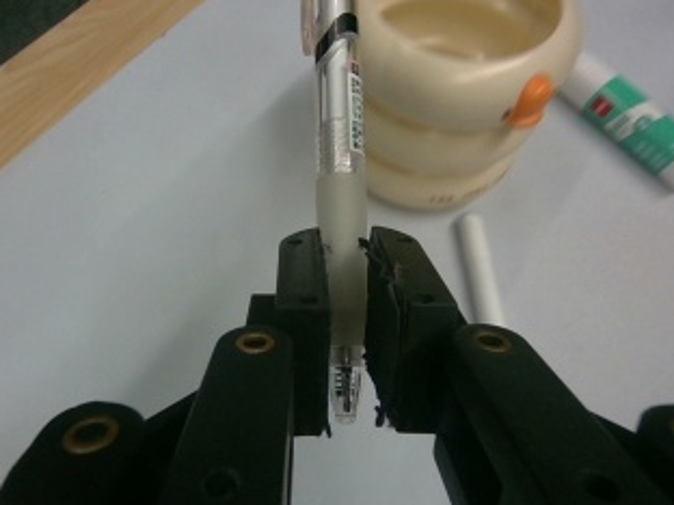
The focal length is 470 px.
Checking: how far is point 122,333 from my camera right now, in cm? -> 23.0 cm
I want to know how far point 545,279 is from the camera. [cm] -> 25.4 cm
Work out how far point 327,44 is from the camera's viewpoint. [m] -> 0.099 m
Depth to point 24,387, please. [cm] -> 21.6 cm
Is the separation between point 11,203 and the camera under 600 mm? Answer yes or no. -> yes
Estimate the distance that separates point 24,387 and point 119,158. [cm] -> 13.7 cm
